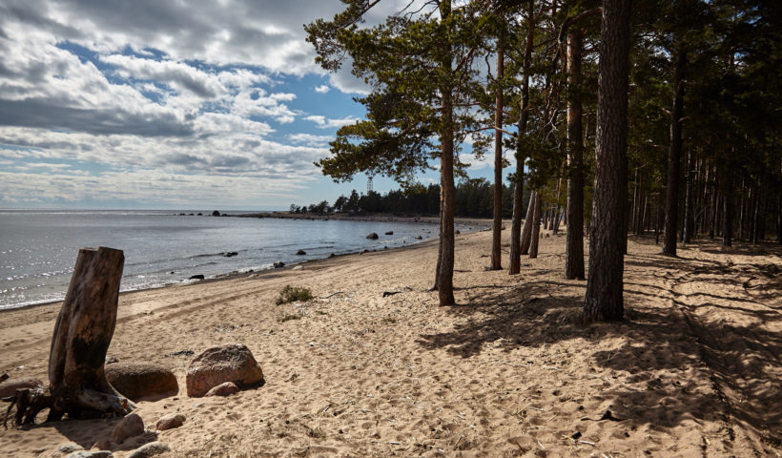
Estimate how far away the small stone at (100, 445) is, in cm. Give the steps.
Opposite edges: (92, 444), (113, 445)
True span ~ 23.8 cm
Span in the image = sqrt((113 - 92)**2 + (445 - 444)**2) = 21 px
Focal length ~ 370 px
Depth = focal length * true span / span in the image = 370 * 23.8 / 21 = 419.3 cm
